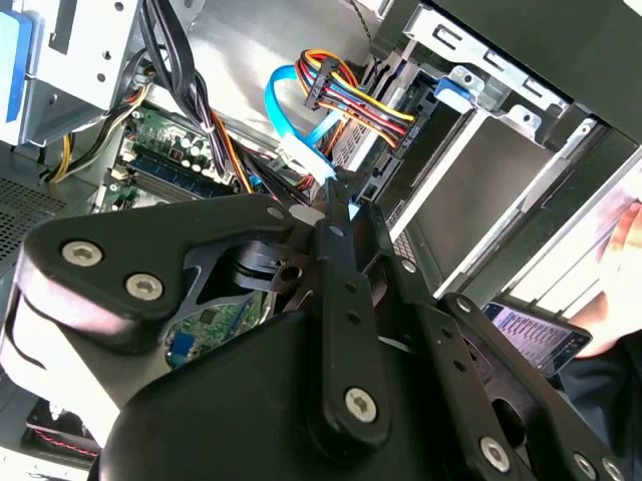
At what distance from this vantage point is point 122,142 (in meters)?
0.331

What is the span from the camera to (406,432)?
0.237ft

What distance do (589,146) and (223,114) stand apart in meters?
0.267

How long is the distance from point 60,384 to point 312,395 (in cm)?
4.5

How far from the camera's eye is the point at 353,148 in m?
0.222

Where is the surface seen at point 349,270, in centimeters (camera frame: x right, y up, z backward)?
(0.7, -0.8, -9.9)

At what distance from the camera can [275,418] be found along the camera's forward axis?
0.209ft

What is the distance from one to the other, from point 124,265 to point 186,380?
24 mm

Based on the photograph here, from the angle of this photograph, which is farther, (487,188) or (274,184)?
(274,184)

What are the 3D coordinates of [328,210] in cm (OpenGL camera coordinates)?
(0.3, 0.9, -13.2)

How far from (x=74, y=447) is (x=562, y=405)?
35.8 centimetres

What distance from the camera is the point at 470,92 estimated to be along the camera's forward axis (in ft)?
0.592

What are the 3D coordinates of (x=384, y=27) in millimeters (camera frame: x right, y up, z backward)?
(26, 84, -157)

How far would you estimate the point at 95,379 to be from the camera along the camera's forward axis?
0.203 feet

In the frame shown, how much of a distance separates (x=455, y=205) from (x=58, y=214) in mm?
308

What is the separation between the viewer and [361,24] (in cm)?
30.2

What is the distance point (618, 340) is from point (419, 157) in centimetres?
44.8

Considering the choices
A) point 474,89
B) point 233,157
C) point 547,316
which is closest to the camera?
point 474,89

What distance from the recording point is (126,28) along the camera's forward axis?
16.0 centimetres

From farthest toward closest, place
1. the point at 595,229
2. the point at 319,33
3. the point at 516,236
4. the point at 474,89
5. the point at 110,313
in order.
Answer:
the point at 595,229 → the point at 319,33 → the point at 516,236 → the point at 474,89 → the point at 110,313

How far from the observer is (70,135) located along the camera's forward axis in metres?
0.304

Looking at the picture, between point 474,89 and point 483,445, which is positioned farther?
point 474,89

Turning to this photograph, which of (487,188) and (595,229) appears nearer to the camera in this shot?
(487,188)
